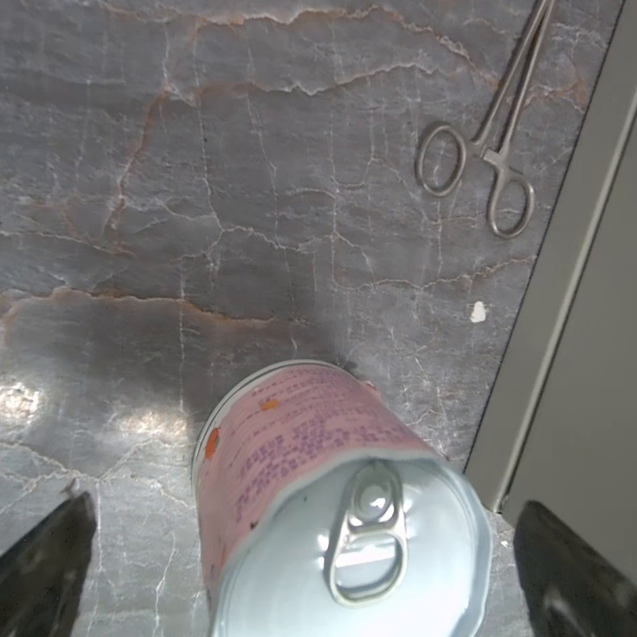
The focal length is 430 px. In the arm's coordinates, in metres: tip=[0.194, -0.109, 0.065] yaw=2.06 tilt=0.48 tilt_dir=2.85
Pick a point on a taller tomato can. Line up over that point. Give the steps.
Taller tomato can: at (344, 530)
Going straight down, the gripper lands at: (297, 520)
Error right in the image ~ 0.011 m
Error up in the image ~ -0.003 m
Image right, in the arm's axes = (cos(yaw), sin(yaw)) = (cos(2.06), sin(2.06)) = (-0.470, 0.883)
Image up, in the arm's axes = (-sin(yaw), cos(yaw)) = (-0.883, -0.470)
Move = error right * image right + error up * image up = 0.011 * (-0.470, 0.883) + (-0.003) * (-0.883, -0.470) = (-0.003, 0.011) m
Target = tip + move = (0.194, -0.109) + (-0.003, 0.011) = (0.191, -0.098) m
Distance to move = sqrt((-0.003)**2 + 0.011**2) = 0.011 m
Lined up already (within 0.02 m)? 0.011 < 0.02, so yes
